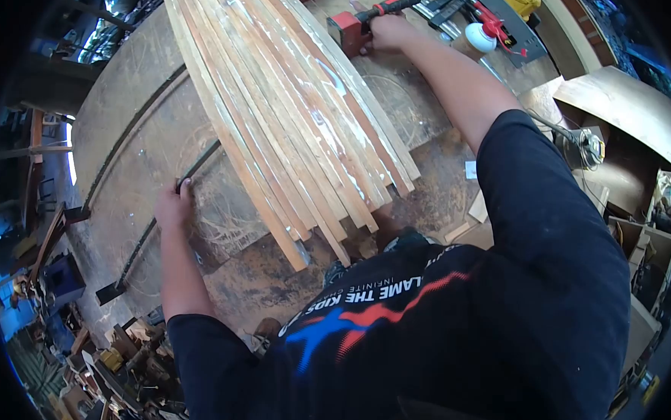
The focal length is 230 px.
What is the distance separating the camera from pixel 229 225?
518 mm

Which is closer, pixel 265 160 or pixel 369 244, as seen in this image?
pixel 265 160

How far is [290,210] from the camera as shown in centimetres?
41.2

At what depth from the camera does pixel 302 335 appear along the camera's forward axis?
248 millimetres

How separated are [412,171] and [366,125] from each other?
0.369ft

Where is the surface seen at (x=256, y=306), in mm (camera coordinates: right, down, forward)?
(-565, 670, 1486)

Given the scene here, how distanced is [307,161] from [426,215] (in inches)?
44.51

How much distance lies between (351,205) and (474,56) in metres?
0.413

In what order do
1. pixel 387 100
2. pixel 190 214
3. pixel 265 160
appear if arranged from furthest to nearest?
pixel 190 214 > pixel 387 100 > pixel 265 160

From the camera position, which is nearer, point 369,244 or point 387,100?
point 387,100

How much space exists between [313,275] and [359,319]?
3.891ft

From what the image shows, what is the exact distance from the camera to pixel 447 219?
134.9cm

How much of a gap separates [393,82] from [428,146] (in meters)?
0.906

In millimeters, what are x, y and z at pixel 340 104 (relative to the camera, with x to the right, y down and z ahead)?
(8, -186, 384)

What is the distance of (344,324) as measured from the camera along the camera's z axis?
9.85 inches

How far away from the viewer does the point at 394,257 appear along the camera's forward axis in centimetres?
37.8

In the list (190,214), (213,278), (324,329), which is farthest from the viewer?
(213,278)

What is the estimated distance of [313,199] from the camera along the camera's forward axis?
0.408 metres

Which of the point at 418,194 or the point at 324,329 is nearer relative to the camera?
the point at 324,329

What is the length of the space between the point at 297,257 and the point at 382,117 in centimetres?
29.3

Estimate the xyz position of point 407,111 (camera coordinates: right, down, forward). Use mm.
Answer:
(156, -219, 467)

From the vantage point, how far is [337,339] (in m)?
0.226

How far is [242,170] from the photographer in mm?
405
